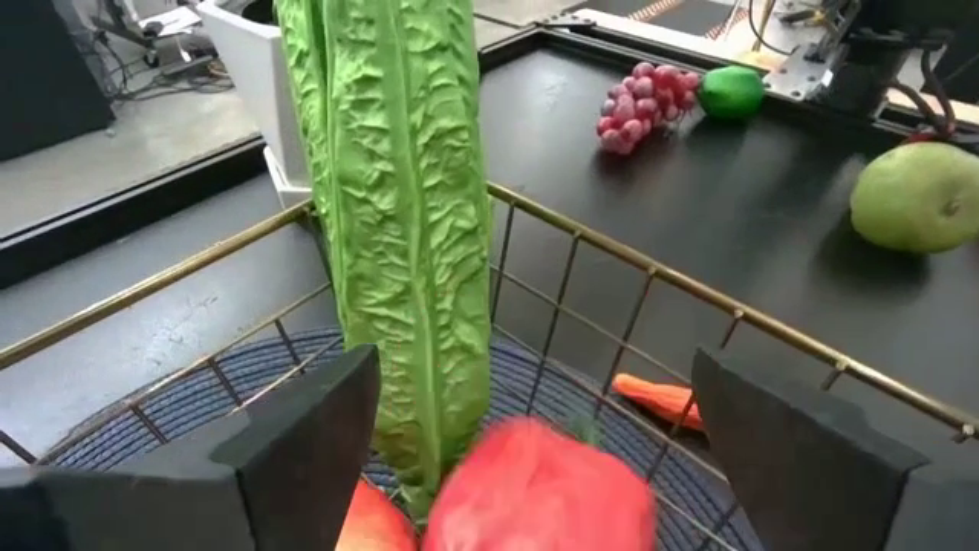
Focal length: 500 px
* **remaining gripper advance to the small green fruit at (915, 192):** 22.2 cm
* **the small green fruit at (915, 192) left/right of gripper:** right
